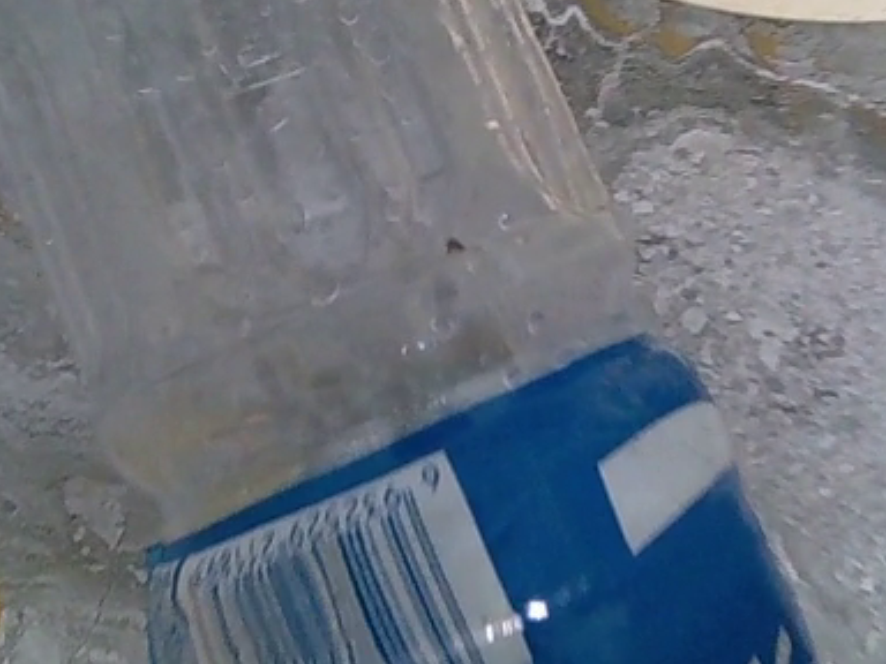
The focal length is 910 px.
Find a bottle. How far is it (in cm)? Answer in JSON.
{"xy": [462, 570], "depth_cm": 7.0}
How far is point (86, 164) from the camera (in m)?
0.085
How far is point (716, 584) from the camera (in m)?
0.077
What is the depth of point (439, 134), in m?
0.080
